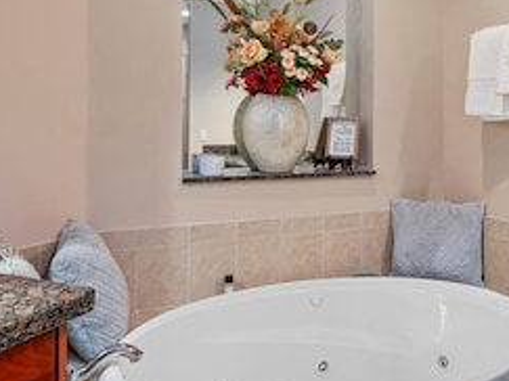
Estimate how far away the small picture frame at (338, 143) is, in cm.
269.5
